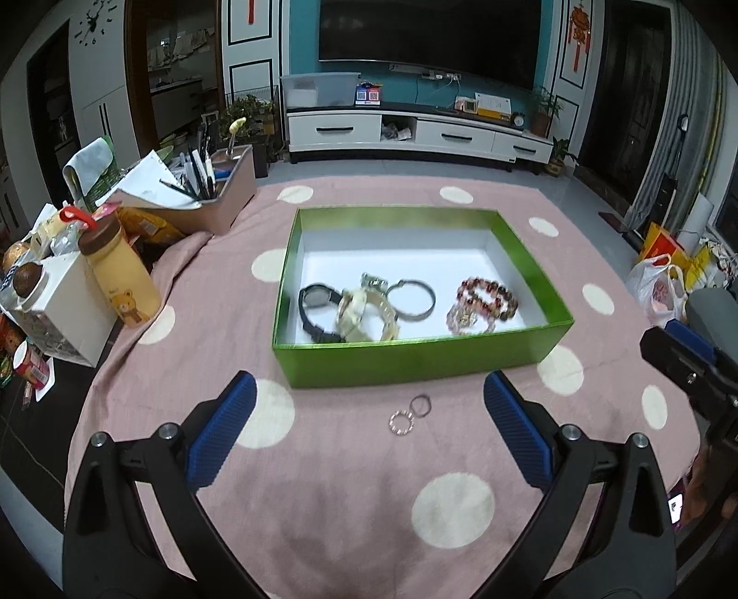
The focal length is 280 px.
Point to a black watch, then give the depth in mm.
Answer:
[316,304], 310 mm

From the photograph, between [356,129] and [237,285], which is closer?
[237,285]

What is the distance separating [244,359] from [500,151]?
2178 millimetres

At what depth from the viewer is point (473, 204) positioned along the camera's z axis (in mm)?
520

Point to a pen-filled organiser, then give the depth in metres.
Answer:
(221, 200), 0.384 metres

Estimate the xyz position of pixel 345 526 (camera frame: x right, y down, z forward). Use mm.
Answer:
(-18, 181, 163)

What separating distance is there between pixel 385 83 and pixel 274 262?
6.362 ft

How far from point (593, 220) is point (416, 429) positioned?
7.165 feet

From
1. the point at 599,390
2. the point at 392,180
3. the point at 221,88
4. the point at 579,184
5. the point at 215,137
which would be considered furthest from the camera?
the point at 579,184

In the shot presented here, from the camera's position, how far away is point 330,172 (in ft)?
5.371

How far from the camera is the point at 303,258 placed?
368 millimetres

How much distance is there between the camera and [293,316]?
27.5cm

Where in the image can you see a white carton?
[65,309]

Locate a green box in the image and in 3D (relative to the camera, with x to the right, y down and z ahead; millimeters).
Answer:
(415, 357), at (38, 53, 221)

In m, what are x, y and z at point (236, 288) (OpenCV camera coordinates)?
(-0.169, -0.004, 0.335)

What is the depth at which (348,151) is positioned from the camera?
1.745 m

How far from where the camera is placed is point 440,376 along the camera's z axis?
255 mm

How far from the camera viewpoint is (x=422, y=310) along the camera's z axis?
0.321 meters

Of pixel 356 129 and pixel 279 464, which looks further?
pixel 356 129

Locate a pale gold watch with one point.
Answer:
(365, 314)

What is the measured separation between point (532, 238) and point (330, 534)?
526mm

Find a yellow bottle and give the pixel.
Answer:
(122, 272)

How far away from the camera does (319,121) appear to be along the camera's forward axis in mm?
1524
